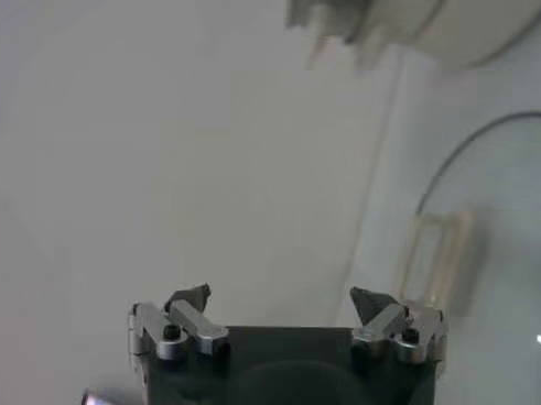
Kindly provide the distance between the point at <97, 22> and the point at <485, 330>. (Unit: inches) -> 31 inches
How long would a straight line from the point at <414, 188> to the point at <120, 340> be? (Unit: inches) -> 25 inches
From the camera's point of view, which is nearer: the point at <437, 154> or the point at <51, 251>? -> the point at <437, 154>
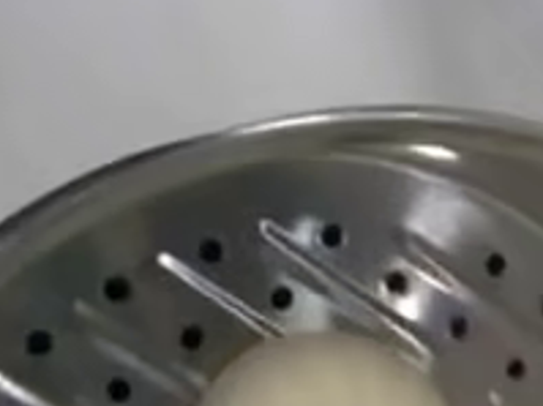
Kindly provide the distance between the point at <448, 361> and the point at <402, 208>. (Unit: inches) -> 2 inches
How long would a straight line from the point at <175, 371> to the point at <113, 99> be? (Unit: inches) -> 7 inches
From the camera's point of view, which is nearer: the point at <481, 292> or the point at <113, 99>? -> the point at <481, 292>
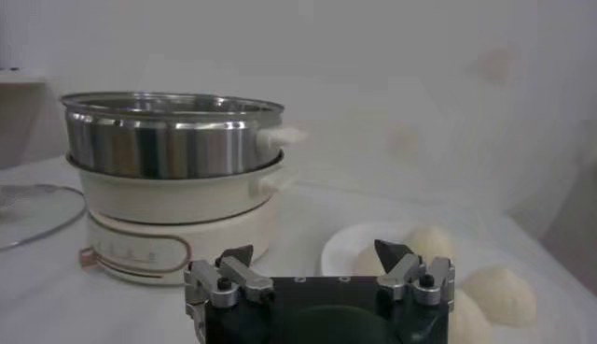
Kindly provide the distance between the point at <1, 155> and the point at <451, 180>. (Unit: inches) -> 52 inches
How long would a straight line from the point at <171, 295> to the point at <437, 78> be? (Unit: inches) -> 26 inches
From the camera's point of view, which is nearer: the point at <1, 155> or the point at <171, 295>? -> the point at <171, 295>
